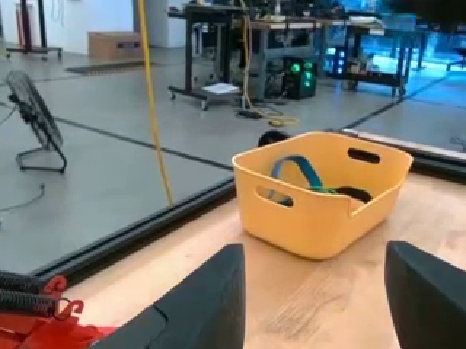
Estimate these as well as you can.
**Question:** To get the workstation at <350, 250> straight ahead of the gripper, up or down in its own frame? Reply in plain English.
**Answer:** Go down.

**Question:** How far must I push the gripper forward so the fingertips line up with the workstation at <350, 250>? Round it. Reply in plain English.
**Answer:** Something like 34 cm.

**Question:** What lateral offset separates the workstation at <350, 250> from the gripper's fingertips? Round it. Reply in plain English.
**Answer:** About 7 cm right.

